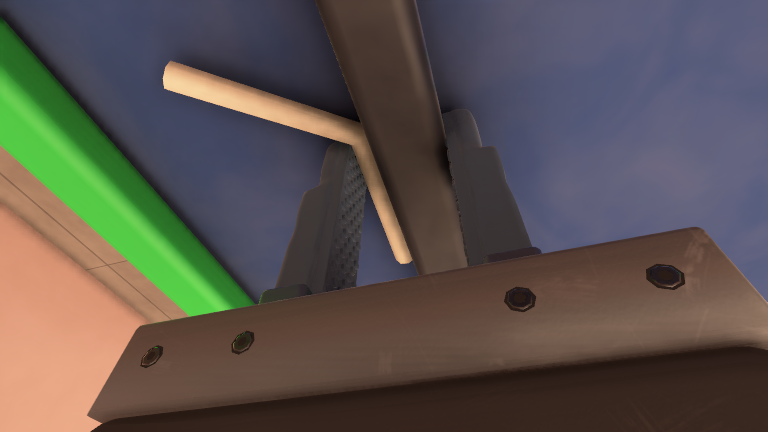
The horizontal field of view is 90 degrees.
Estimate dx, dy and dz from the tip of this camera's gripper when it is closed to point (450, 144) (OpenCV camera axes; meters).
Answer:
(0.014, 0.004, -0.028)

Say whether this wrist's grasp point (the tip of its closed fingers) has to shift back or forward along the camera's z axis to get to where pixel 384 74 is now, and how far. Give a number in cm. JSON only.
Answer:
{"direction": "back", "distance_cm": 4.1}

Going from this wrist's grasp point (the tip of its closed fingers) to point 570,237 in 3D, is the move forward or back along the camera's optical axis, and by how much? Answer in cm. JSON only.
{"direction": "forward", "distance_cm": 3.7}

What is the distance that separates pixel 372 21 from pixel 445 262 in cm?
9.9

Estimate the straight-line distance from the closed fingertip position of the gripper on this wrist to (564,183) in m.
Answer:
0.075

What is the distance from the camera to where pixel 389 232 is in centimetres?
16.9

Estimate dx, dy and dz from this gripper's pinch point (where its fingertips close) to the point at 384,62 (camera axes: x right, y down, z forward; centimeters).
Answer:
(-0.7, -1.6, -4.3)

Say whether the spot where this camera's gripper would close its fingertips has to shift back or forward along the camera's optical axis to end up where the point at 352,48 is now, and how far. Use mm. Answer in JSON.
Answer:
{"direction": "back", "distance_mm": 45}

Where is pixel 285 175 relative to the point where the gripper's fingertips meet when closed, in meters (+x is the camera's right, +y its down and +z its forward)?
(-0.051, 0.009, 0.017)

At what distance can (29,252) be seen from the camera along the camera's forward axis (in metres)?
1.221

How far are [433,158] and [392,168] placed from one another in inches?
0.57

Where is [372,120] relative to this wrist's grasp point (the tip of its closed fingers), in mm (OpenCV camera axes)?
(-11, -3, -31)

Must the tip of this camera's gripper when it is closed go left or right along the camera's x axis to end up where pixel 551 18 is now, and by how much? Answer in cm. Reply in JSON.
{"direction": "right", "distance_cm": 4.7}

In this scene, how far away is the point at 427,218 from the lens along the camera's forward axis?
14.7cm

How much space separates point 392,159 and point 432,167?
0.014 m

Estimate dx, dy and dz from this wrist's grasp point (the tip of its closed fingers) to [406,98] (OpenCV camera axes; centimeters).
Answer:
(0.0, -0.8, -3.6)

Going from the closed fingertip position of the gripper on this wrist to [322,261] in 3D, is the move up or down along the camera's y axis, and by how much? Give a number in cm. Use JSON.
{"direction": "down", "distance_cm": 3.9}

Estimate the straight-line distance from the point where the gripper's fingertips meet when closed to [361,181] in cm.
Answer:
2.1

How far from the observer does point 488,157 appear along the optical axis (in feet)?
0.367

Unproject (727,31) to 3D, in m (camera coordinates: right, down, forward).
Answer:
(0.113, -0.060, 0.126)
